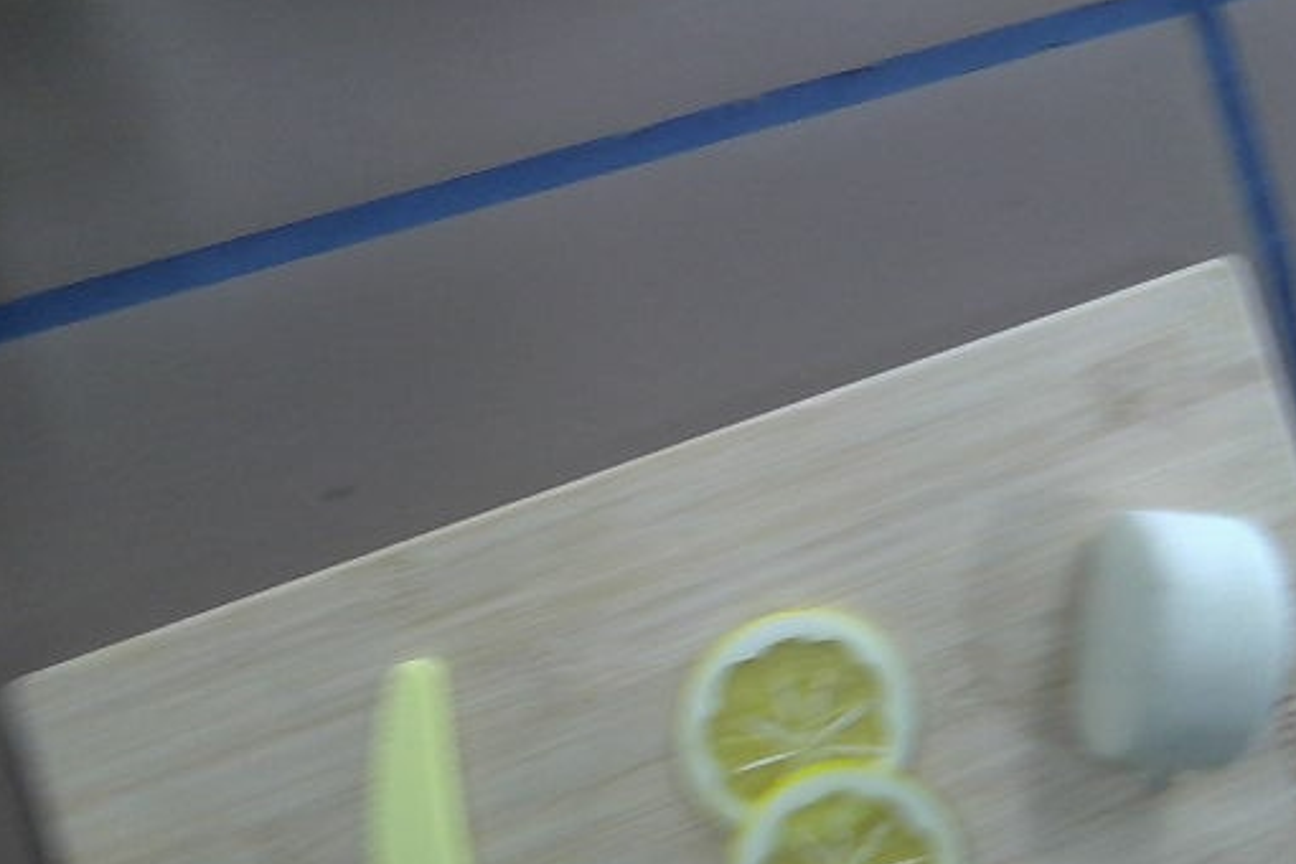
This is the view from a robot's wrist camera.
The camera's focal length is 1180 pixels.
the bun seen at (x=1180, y=636) aperture needed (cm) ... 5.4
the bun seen at (x=1180, y=636) distance to camera (cm) ... 27.2
